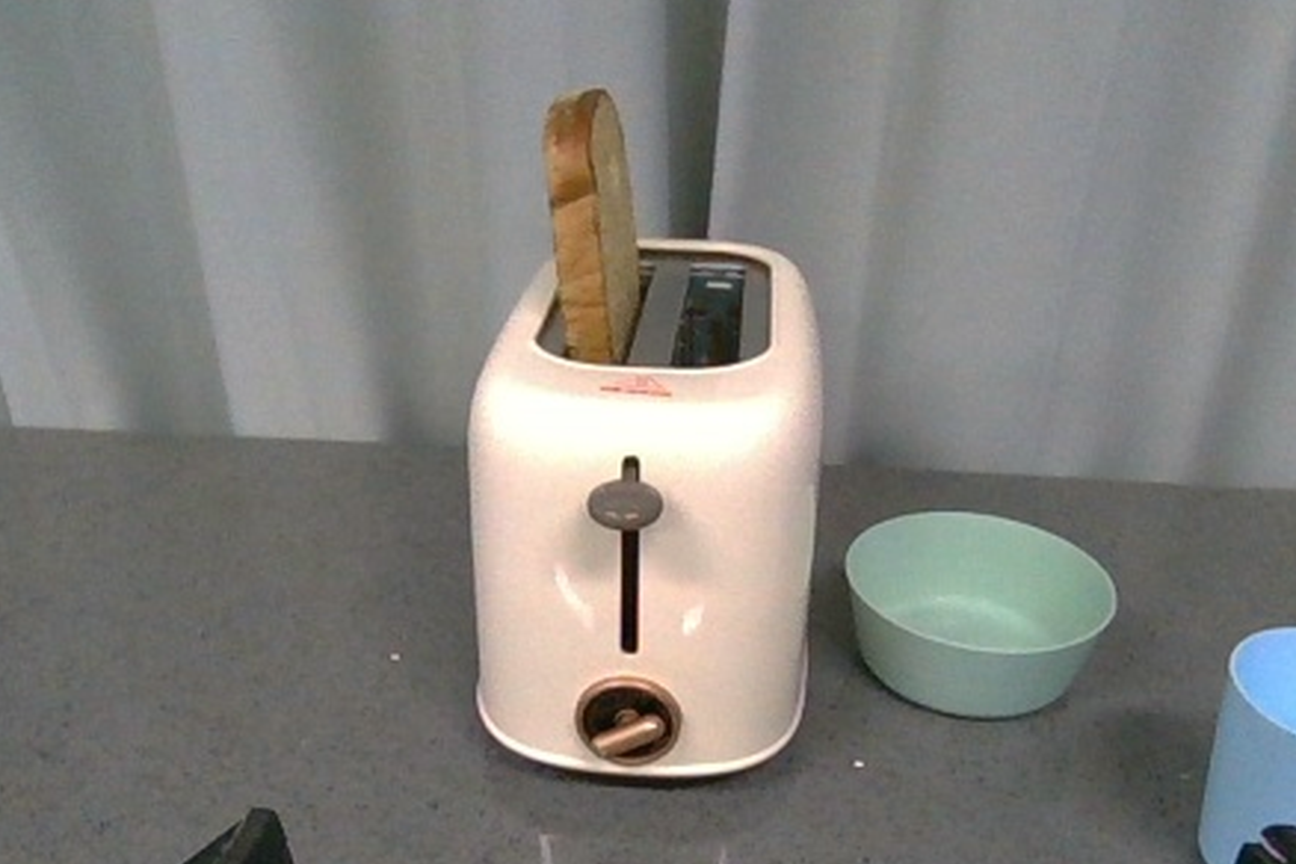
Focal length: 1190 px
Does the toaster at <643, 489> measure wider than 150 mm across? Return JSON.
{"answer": false}
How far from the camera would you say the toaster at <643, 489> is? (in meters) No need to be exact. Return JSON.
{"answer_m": 0.37}
